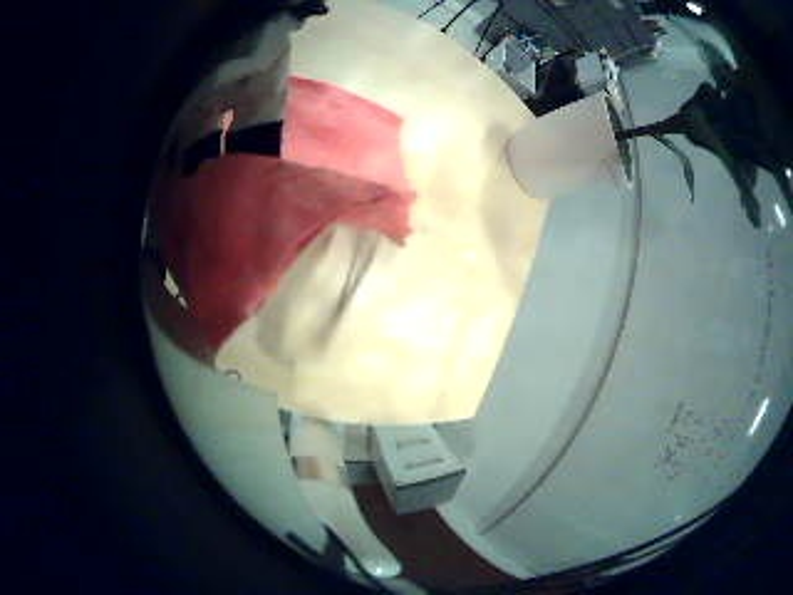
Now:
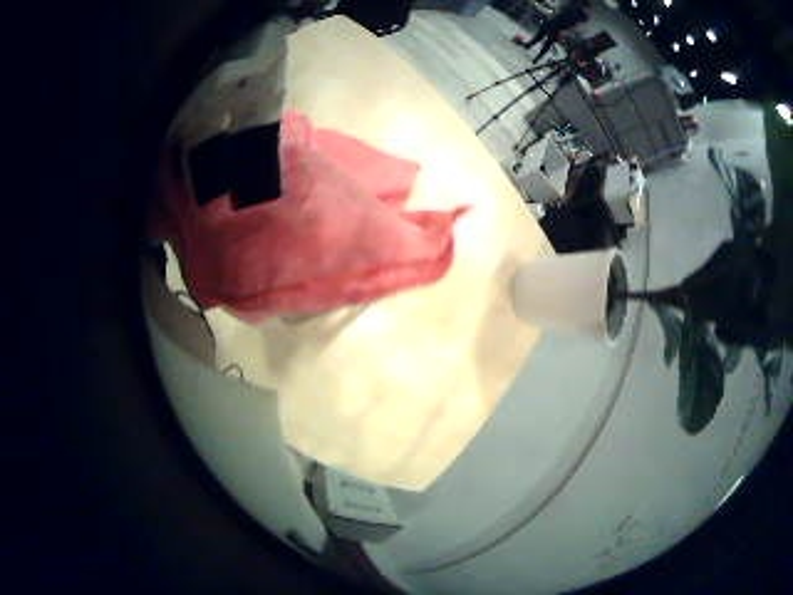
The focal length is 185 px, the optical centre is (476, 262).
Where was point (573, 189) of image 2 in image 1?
[545, 83]
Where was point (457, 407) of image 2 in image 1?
[483, 298]
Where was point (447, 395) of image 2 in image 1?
[469, 284]
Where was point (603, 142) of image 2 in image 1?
[566, 41]
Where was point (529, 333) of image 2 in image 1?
[538, 206]
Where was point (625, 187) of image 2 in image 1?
[599, 74]
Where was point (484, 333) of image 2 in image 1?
[490, 207]
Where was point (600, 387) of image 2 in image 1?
[615, 270]
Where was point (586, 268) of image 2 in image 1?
[579, 111]
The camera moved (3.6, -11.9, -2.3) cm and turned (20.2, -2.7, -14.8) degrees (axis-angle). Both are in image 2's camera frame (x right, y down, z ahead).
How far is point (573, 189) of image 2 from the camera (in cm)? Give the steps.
Same point in image 1: (545, 83)
Lens distortion: too large to triangulate
Estimated depth ≈ 119.9 cm
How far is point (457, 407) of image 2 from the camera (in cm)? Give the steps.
Same point in image 1: (483, 298)
Lens distortion: too large to triangulate
Estimated depth ≈ 33.0 cm
